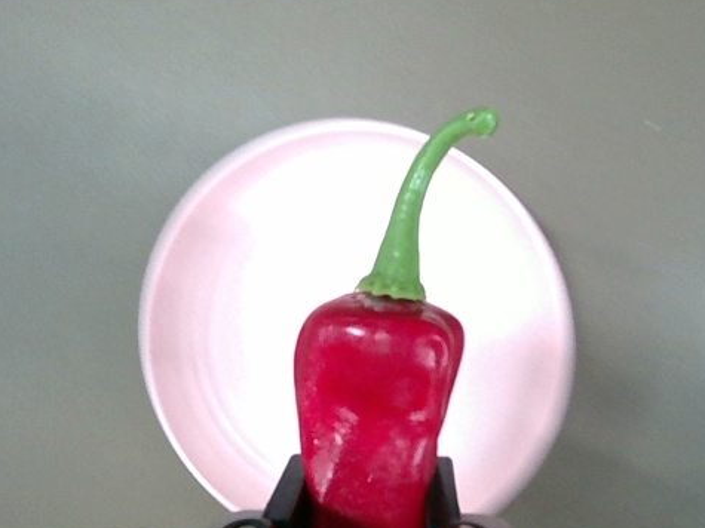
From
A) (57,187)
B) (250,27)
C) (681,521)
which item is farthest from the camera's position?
(57,187)

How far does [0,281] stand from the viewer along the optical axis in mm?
328

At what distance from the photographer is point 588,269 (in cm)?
26.4

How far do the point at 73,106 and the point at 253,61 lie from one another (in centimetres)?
10.0

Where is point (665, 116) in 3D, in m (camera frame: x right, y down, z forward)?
(0.146, -0.069, 0.258)

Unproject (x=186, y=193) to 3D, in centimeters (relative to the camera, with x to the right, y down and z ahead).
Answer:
(-8.5, -3.6, 30.6)

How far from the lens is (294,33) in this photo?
29.5 cm

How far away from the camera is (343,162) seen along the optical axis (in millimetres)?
277

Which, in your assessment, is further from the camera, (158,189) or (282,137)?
(158,189)

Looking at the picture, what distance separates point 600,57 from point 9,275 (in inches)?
12.77

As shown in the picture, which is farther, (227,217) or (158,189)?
(158,189)

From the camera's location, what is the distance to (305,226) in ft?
0.925

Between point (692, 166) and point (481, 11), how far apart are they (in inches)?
4.87

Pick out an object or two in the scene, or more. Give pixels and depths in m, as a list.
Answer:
- chili (377, 408): 0.121 m
- plate (236, 301): 0.288 m

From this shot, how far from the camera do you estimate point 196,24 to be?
1.004 feet

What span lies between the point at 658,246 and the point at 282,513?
215 mm

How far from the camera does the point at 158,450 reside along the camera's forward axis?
309 mm

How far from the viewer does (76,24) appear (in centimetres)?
32.0
